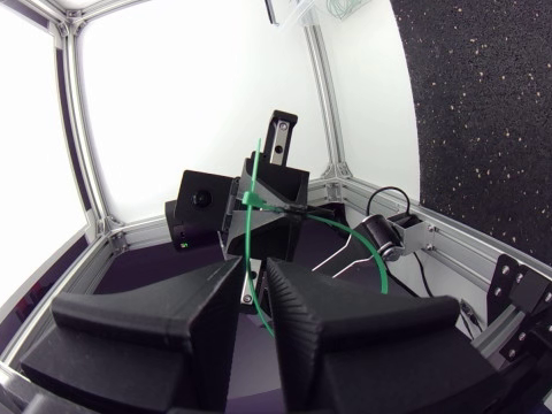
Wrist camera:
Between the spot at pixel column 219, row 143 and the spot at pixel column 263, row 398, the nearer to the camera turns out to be the spot at pixel column 219, row 143.
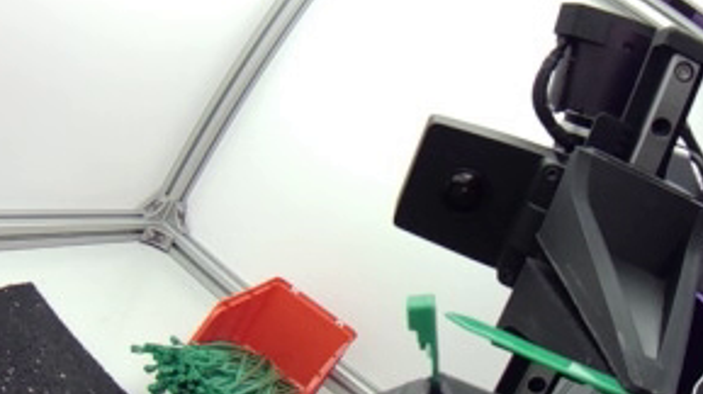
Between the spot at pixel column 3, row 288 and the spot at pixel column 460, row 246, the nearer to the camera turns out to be the spot at pixel column 460, row 246.
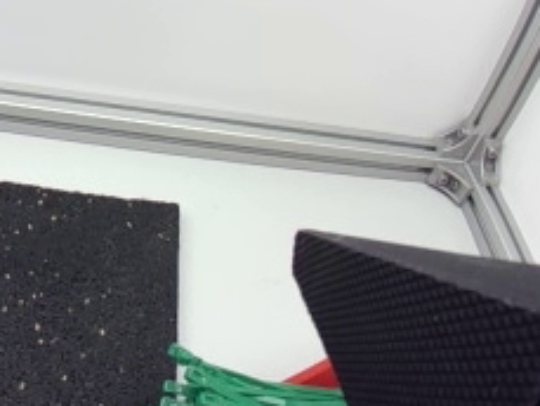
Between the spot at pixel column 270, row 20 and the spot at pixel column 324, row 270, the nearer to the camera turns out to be the spot at pixel column 324, row 270.
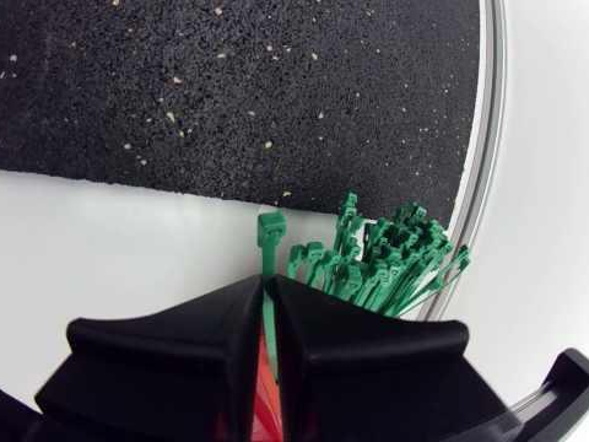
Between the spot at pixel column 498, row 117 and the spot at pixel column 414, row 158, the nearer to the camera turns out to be the spot at pixel column 414, row 158.
